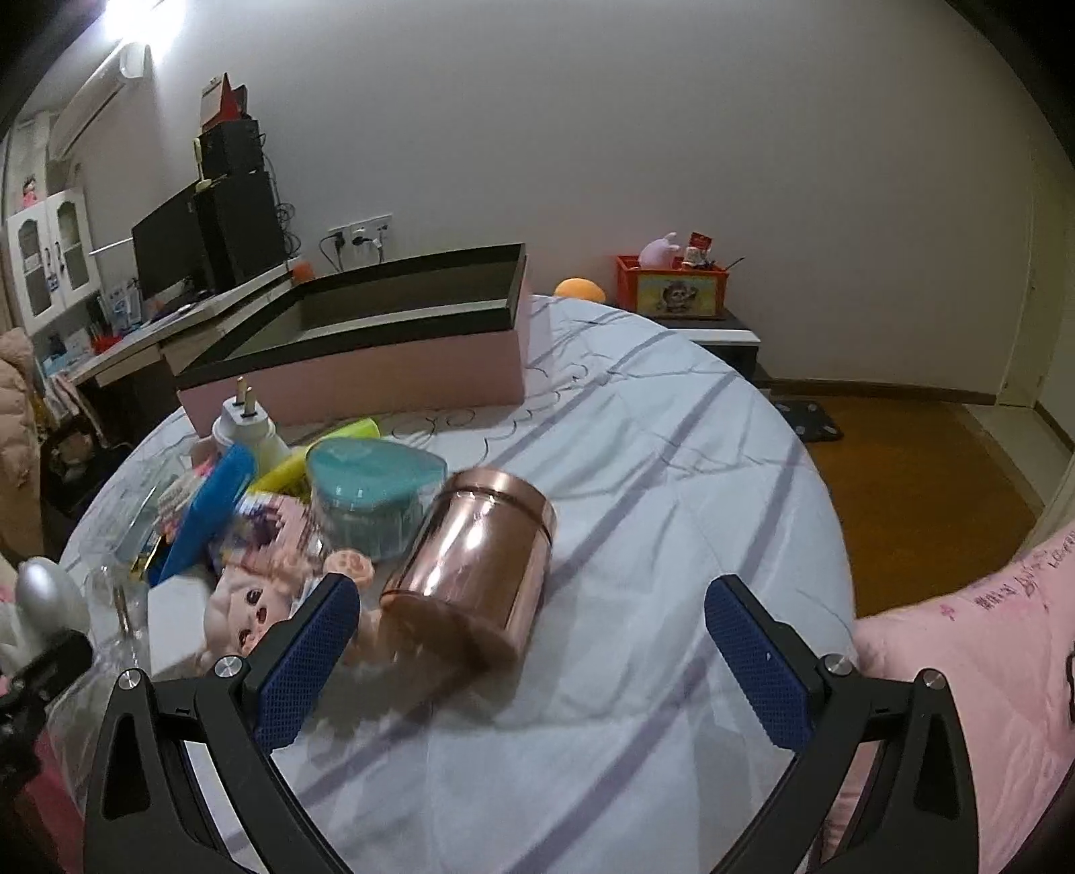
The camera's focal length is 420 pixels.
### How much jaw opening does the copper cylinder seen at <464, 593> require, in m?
0.043

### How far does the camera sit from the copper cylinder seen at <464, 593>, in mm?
109

